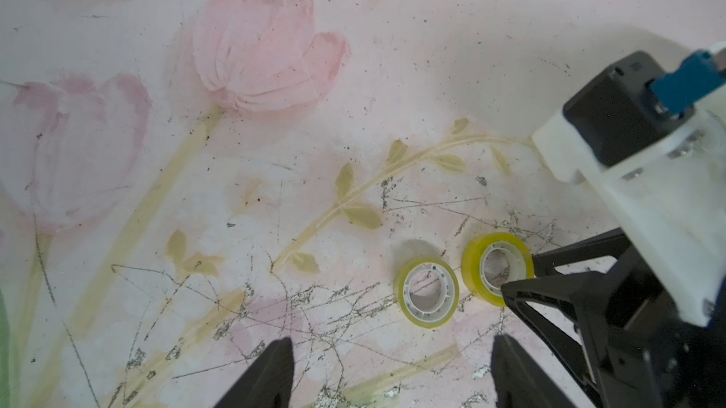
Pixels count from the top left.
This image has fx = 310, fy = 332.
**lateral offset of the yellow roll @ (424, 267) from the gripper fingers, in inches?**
0.8 in to the right

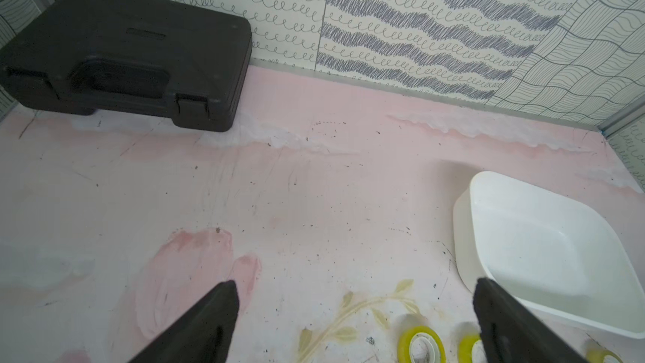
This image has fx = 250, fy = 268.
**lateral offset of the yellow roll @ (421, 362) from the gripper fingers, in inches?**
2.8 in to the right

